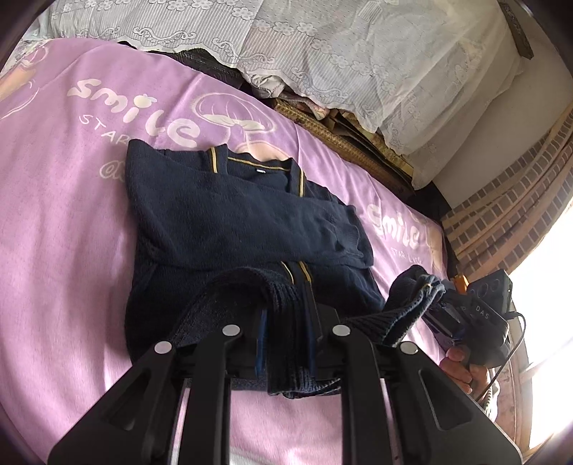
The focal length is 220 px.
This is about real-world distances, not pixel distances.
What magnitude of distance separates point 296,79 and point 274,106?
0.098m

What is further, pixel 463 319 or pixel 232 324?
pixel 463 319

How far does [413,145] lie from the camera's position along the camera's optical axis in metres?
0.663

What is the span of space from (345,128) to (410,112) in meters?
0.231

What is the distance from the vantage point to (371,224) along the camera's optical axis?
17.23 inches

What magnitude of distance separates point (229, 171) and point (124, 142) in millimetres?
148

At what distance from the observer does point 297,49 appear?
41.5 centimetres

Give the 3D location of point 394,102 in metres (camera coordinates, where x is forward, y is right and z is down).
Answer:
(0.496, 0.316, -0.384)

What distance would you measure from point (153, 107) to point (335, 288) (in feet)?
1.213

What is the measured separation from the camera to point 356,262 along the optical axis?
0.321 m

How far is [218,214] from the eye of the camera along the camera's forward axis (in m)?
0.212

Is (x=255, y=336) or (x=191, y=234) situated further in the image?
(x=191, y=234)

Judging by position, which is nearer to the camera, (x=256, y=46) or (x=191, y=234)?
(x=191, y=234)

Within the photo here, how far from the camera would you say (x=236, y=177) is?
265 mm

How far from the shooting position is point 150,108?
0.799 ft

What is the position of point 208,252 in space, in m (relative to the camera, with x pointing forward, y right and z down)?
(0.185, -0.067, 0.016)

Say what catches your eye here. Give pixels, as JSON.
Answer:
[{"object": "thin black cable", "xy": [525, 325]}]

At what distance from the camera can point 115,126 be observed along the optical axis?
0.191m
